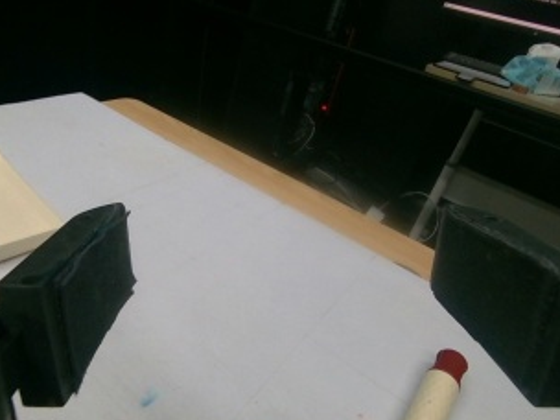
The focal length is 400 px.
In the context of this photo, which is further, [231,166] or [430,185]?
[430,185]

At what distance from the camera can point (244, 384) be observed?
264 millimetres

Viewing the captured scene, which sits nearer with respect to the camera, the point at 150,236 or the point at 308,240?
the point at 150,236

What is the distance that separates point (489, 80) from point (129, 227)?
1091mm

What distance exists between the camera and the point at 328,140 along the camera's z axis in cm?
213.1

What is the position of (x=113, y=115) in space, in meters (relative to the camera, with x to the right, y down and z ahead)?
(-0.246, -0.139, 0.572)

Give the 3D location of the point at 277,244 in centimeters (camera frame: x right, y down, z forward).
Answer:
(-0.4, 3.4, 40.4)

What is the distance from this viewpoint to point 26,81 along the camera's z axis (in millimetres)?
1184

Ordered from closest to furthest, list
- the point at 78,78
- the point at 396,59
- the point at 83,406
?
1. the point at 83,406
2. the point at 78,78
3. the point at 396,59

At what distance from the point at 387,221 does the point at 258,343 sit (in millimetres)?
1581

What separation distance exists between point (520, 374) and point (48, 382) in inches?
3.29

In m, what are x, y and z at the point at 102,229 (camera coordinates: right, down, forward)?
(-0.038, 0.004, 0.083)

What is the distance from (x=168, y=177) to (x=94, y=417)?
289 millimetres

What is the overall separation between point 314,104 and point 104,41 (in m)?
1.013

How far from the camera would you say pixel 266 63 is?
4.810 feet

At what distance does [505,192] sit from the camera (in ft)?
5.059

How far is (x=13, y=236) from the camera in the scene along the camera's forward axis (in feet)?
1.061

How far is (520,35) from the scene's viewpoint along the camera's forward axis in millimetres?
1498

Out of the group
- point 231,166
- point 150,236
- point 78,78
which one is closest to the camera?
point 150,236

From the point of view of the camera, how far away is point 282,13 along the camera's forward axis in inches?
66.66

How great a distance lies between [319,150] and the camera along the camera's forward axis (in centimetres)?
212.9

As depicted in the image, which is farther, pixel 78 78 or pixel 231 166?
pixel 78 78

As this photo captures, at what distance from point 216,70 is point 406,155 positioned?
87.8 cm
